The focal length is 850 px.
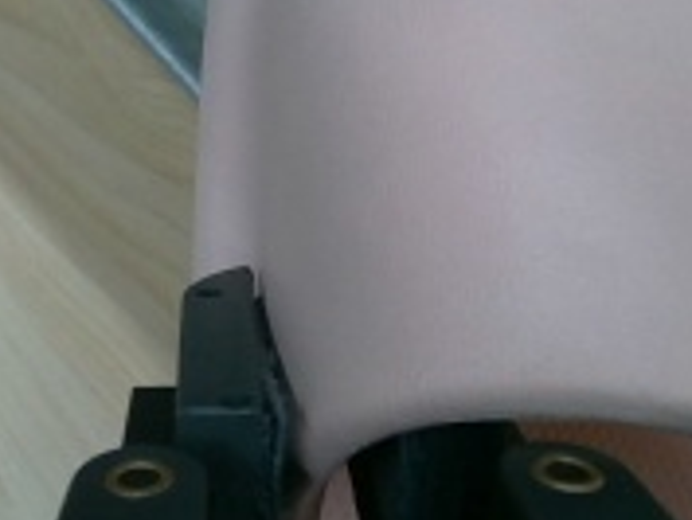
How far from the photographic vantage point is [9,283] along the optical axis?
1.116ft

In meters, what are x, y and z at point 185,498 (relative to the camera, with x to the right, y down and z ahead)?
(-0.013, 0.019, 0.068)

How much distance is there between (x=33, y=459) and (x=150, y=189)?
0.122m

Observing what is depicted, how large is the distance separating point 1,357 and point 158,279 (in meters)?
0.072

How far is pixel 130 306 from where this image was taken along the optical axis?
346 millimetres

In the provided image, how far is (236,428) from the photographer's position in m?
0.078

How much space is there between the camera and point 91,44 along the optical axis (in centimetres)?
36.4

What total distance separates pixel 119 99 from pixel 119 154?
0.025 meters

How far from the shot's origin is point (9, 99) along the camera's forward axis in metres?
0.354

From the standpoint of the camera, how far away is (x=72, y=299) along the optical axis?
0.343 metres

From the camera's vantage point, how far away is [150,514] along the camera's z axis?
66 mm

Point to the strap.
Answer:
[596, 142]

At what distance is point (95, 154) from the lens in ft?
1.166

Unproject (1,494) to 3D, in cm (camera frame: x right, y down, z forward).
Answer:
(-13.8, 9.5, 32.5)
